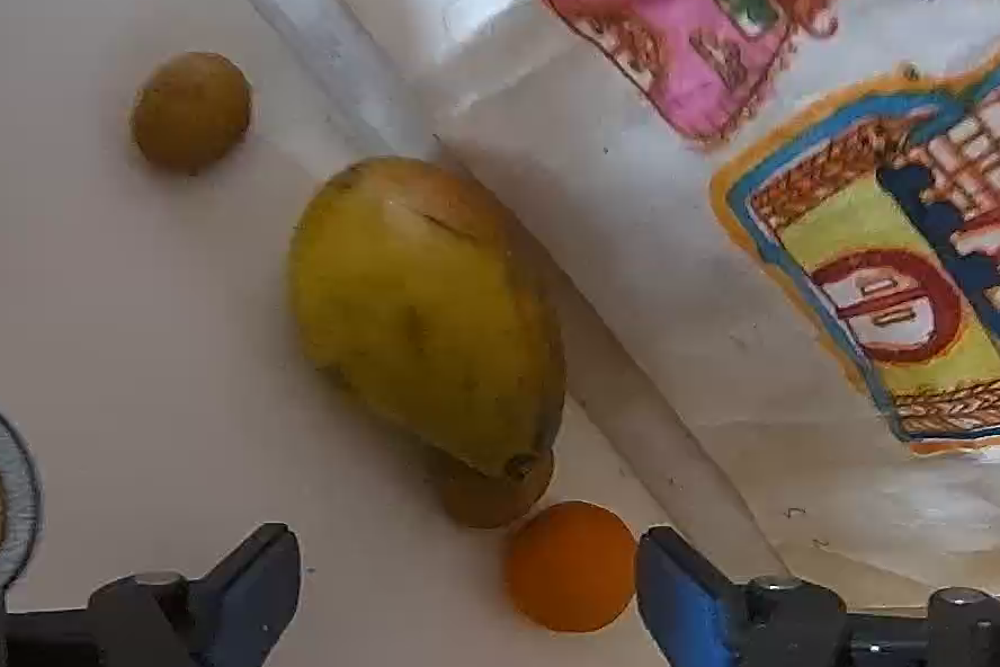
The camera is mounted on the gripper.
Prompt: After applying np.flipud to the image, which would appear higher, the small orange fruit @ column 568, row 565 or the mango?
Response: The small orange fruit

Prompt: If this image were a map with north pointing down, which of the mango or the small orange fruit @ column 568, row 565 would lie further north?
Response: The small orange fruit

